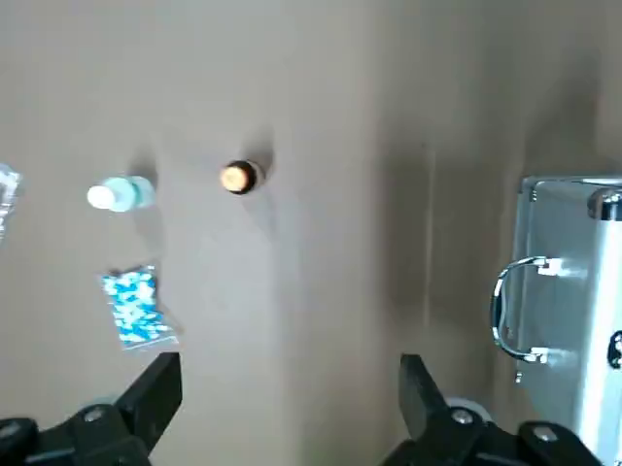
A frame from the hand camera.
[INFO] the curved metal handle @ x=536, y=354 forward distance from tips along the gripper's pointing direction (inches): 9
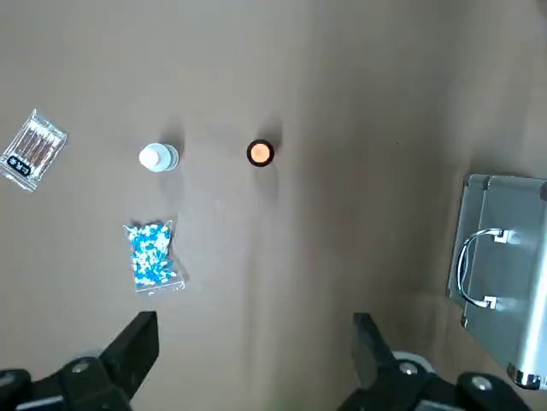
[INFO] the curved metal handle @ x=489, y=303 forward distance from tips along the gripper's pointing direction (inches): 12
